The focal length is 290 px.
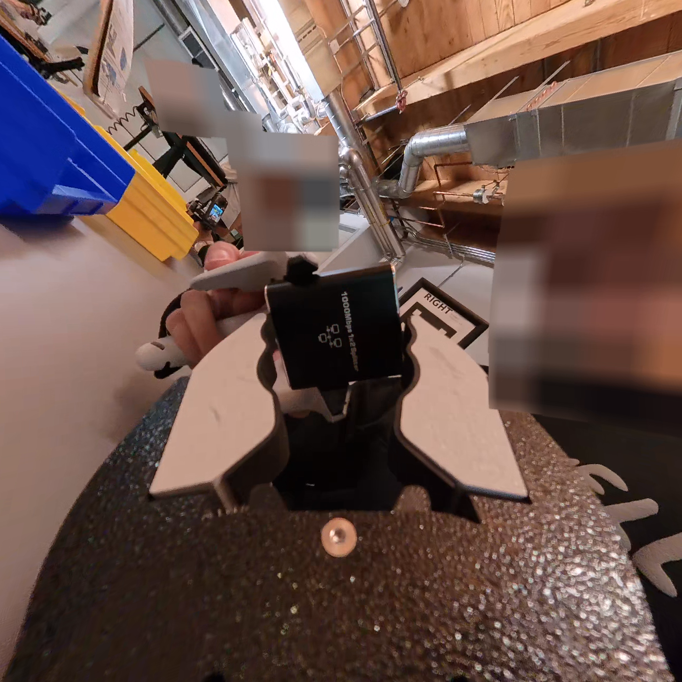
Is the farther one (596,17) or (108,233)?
(596,17)

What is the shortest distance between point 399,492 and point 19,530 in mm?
271

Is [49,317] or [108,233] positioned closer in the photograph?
[49,317]

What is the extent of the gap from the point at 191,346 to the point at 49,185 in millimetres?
206

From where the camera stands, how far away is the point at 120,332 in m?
0.273

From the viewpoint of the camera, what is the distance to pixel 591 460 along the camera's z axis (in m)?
0.277

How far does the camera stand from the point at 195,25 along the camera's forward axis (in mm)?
4424

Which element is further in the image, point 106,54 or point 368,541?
point 106,54

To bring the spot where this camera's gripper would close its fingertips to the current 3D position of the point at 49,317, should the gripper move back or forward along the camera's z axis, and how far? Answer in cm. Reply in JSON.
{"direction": "forward", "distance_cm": 7.0}

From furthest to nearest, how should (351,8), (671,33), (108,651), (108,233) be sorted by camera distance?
(351,8) > (671,33) > (108,233) > (108,651)

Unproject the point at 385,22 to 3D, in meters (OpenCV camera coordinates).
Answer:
(0.446, -3.190, 2.864)

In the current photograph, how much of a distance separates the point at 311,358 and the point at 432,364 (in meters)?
0.060

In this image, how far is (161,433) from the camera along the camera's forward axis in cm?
7.1

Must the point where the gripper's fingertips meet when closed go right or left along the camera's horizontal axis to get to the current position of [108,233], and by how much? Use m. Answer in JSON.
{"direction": "left", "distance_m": 0.375}

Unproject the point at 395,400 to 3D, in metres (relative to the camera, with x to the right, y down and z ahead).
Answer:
(0.075, 0.082, 0.396)

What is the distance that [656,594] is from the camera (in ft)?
0.650

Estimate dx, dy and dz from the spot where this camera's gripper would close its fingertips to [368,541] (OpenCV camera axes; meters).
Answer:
(0.005, 0.045, -0.094)

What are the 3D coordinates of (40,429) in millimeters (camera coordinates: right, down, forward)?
(-155, 46, 148)

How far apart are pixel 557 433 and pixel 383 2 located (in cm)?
412.5

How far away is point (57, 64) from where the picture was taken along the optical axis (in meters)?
3.198

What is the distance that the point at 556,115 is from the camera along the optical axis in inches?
62.63

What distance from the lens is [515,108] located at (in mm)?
1791

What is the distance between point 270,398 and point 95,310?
0.935ft

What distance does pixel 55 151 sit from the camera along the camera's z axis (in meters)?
0.232

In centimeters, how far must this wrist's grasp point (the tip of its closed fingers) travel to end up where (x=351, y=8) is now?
456.3

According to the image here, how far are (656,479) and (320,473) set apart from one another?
32.1 cm

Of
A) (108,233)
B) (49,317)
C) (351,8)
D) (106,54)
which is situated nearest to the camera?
(49,317)
